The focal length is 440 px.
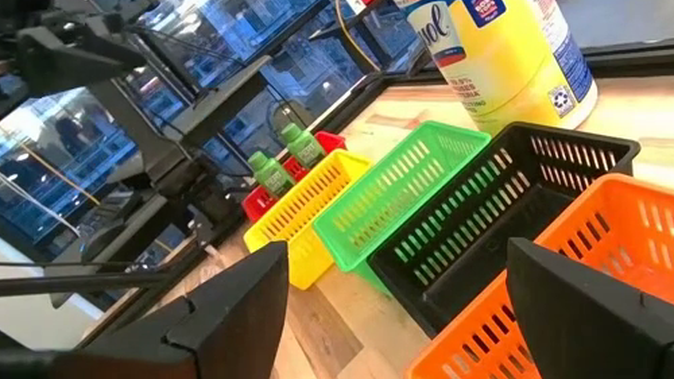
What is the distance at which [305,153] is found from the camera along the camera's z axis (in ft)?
1.937

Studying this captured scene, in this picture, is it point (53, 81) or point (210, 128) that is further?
point (210, 128)

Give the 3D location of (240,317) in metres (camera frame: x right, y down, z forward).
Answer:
(-0.016, 0.021, 0.074)

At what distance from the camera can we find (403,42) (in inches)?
110.74

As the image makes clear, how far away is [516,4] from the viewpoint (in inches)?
12.09

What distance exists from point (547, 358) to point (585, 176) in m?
0.231

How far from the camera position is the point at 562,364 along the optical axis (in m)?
0.080

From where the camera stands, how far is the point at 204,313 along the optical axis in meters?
0.069

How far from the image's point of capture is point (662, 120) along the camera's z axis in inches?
11.90

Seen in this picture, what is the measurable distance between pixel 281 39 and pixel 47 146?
190.1 cm

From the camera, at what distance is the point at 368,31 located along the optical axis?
2759mm

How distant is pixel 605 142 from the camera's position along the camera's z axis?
24.6cm

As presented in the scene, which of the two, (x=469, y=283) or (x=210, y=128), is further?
(x=210, y=128)

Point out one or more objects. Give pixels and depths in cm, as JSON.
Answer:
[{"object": "orange tray", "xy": [494, 352], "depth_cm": 22.1}]

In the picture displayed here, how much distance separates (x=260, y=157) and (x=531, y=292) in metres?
0.529

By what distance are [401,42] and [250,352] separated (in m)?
2.937

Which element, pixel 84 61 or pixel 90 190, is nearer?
pixel 84 61

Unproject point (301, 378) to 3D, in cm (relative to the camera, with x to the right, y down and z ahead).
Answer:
(-2.8, 15.2, 35.7)
